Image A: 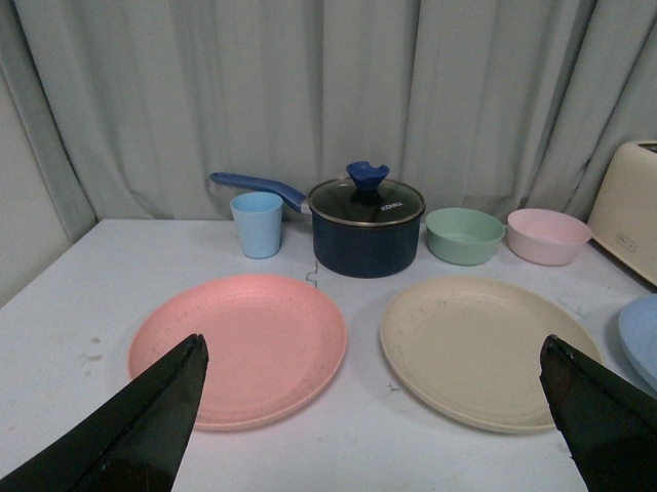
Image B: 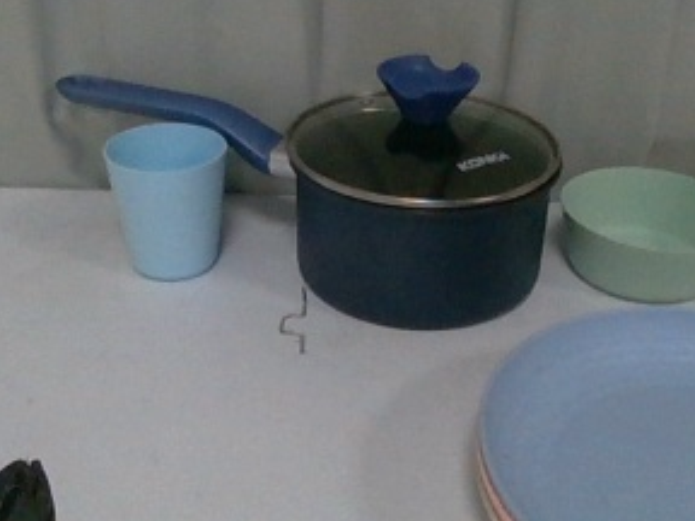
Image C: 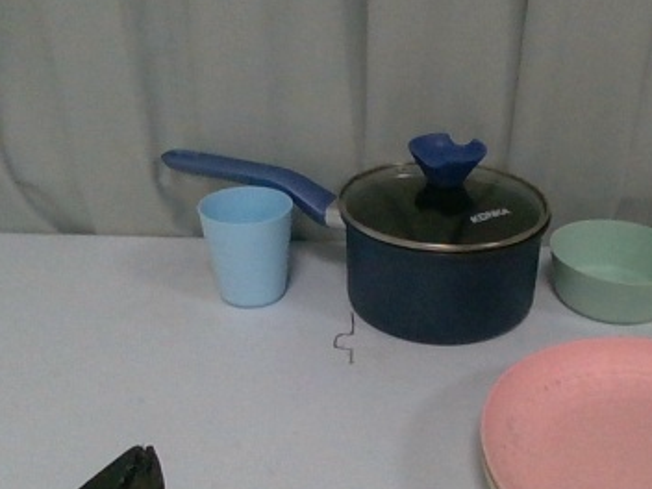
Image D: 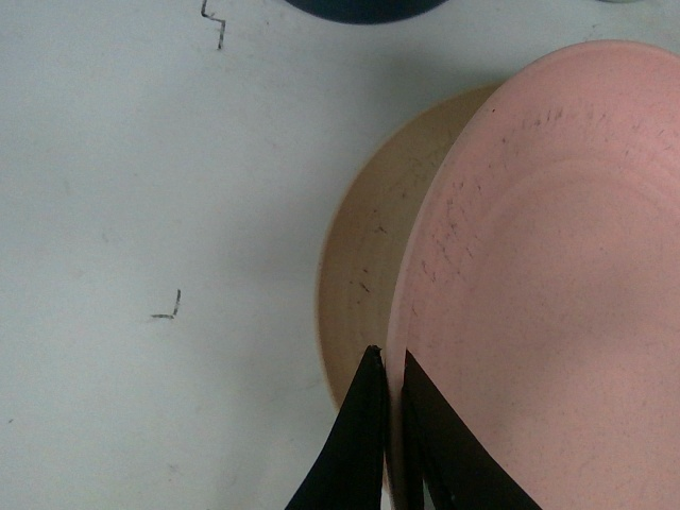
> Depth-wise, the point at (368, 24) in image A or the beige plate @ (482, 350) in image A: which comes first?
the beige plate @ (482, 350) in image A
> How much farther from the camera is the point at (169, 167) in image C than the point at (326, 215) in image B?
0.118 meters
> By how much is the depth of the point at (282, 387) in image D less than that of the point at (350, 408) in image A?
0.185 meters
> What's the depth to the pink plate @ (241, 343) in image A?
0.462 meters
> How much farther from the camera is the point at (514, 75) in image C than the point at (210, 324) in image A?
0.125 meters
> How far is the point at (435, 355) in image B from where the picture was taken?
0.560 meters
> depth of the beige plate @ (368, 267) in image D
0.205 meters
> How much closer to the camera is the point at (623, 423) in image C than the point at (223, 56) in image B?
0.186 meters
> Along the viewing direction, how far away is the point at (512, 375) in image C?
0.476 meters
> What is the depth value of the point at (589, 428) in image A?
0.083 meters
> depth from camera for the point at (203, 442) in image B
0.489 meters
